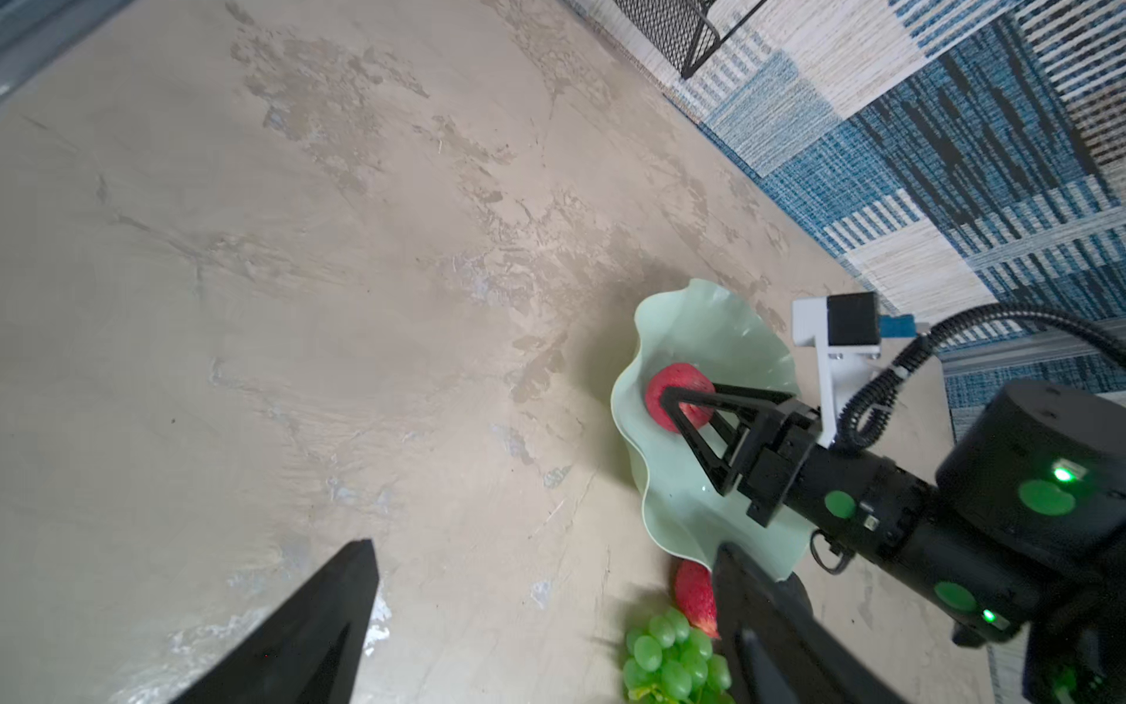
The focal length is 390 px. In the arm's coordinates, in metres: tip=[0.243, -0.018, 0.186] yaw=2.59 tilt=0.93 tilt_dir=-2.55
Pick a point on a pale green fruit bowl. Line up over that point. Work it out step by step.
Pale green fruit bowl: at (719, 341)
Going straight down, the gripper lands at: (398, 527)
Gap right in the image ≈ 0.269 m
Gap up in the image ≈ 0.143 m
Image right, in the arm's axes = (cos(yaw), sin(yaw)) = (cos(2.59), sin(2.59)) = (-0.852, 0.524)
Image up, in the arm's axes = (-sin(yaw), cos(yaw)) = (-0.524, -0.852)
Move = gap right × image right + gap up × image up = 0.269 × (-0.852, 0.524) + 0.143 × (-0.524, -0.852) = (-0.304, 0.019) m
New position = tip + move = (0.243, -0.018) + (-0.304, 0.019) = (-0.061, 0.001) m
Distance to move = √((-0.304)² + 0.019²) = 0.305 m
Lined up before moving (within 0.02 m)? 0.305 ≥ 0.02, so no
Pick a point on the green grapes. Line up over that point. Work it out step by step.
Green grapes: at (670, 657)
Going straight down, the gripper lands at: (398, 527)
Gap right in the image ≈ 0.183 m
Gap up in the image ≈ -0.082 m
Image right, in the arm's axes = (cos(yaw), sin(yaw)) = (cos(2.59), sin(2.59)) = (-0.852, 0.524)
Image up, in the arm's axes = (-sin(yaw), cos(yaw)) = (-0.524, -0.852)
Move = gap right × image right + gap up × image up = 0.183 × (-0.852, 0.524) + (-0.082) × (-0.524, -0.852) = (-0.113, 0.166) m
New position = tip + move = (0.243, -0.018) + (-0.113, 0.166) = (0.130, 0.148) m
Distance to move = √((-0.113)² + 0.166²) = 0.201 m
Lined up before moving (within 0.02 m)? 0.201 ≥ 0.02, so no
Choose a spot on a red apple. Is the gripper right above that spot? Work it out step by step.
Red apple: at (670, 380)
Going straight down, the gripper lands at: (398, 527)
Gap right in the image ≈ 0.189 m
Gap up in the image ≈ 0.096 m
Image right, in the arm's axes = (cos(yaw), sin(yaw)) = (cos(2.59), sin(2.59)) = (-0.852, 0.524)
Image up, in the arm's axes = (-sin(yaw), cos(yaw)) = (-0.524, -0.852)
Move = gap right × image right + gap up × image up = 0.189 × (-0.852, 0.524) + 0.096 × (-0.524, -0.852) = (-0.211, 0.017) m
New position = tip + move = (0.243, -0.018) + (-0.211, 0.017) = (0.032, -0.001) m
Distance to move = √((-0.211)² + 0.017²) = 0.212 m
Lined up (within 0.02 m)? 0.212 ≥ 0.02, so no
